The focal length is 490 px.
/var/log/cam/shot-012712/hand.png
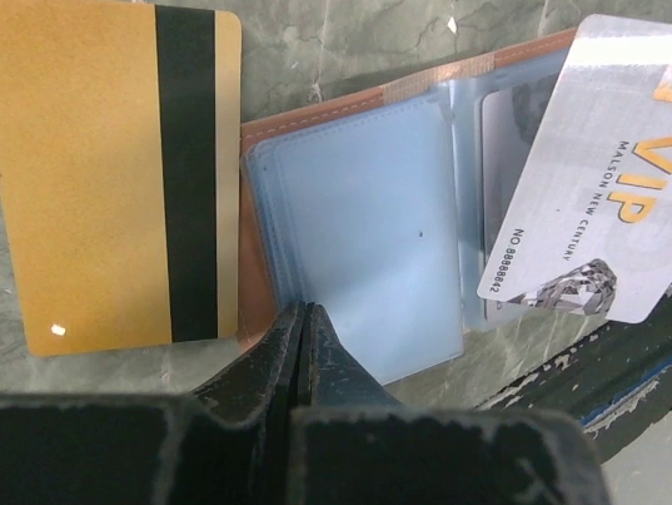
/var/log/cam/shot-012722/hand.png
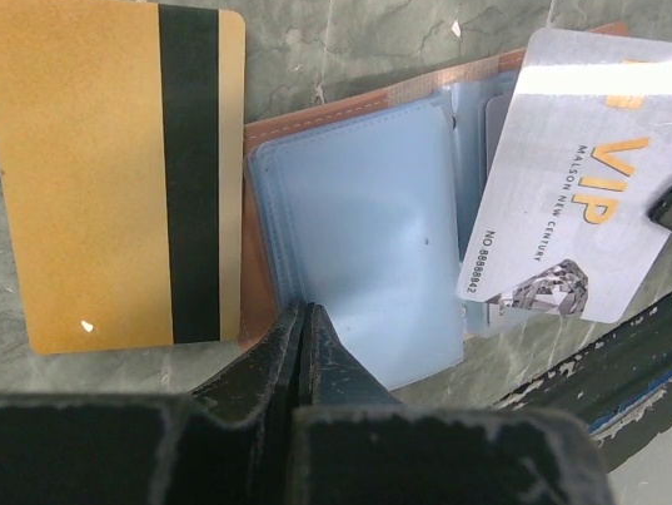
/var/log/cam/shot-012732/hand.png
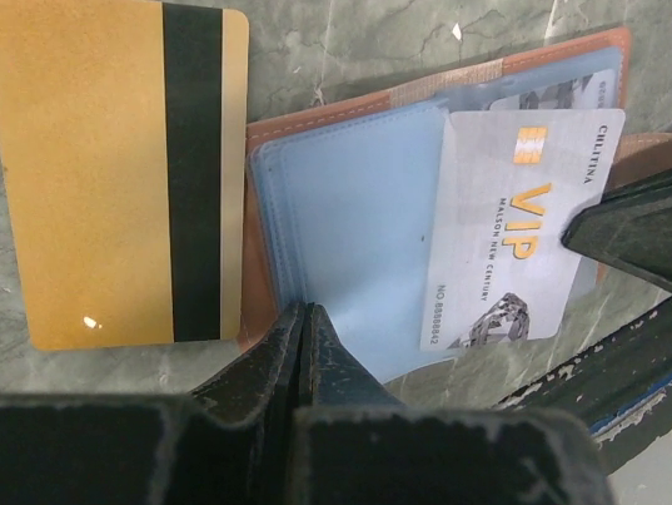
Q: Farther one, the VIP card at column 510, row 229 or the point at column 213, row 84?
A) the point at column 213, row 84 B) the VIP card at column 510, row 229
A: B)
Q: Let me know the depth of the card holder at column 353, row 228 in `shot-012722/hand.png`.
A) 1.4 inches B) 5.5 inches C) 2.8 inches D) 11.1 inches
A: B)
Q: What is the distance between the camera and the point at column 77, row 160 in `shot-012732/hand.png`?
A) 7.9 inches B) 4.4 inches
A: B)
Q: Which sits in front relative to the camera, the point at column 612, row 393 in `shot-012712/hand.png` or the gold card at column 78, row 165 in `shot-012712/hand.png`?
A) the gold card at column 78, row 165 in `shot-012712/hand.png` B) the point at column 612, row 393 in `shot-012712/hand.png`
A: A)
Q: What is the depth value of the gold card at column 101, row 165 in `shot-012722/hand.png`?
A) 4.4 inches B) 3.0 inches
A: A)
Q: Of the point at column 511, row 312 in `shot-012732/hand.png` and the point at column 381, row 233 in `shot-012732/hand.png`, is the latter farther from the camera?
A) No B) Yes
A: A)
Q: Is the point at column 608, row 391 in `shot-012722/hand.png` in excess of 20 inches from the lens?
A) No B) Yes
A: A)
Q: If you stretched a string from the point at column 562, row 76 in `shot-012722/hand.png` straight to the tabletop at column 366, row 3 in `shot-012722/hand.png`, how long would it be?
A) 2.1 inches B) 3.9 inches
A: A)
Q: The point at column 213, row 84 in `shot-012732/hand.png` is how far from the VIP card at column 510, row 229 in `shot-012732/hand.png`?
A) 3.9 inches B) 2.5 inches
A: A)
